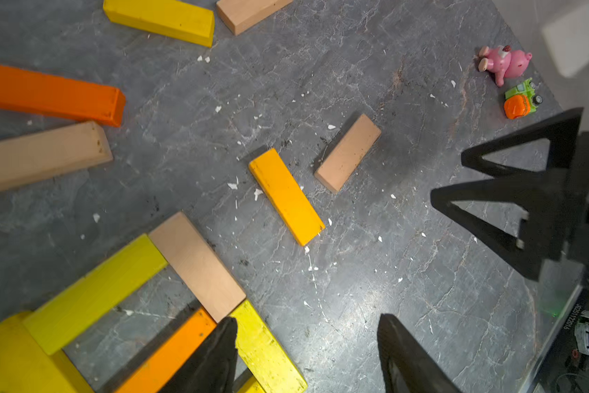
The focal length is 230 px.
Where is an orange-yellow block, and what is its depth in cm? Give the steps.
Pixel: (85, 105)
Edge pixels: (46, 115), (54, 75)
Span in pixels = √((54 - 46)² + (115 - 75)²) = 41 px
Actual span ≈ 3.1 cm
Distance from the camera = focal length · actual span / span in pixels = 230 · 3.1 / 41 = 17.4 cm
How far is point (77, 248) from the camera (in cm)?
18.6
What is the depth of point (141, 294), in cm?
19.2
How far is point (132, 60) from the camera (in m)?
0.220
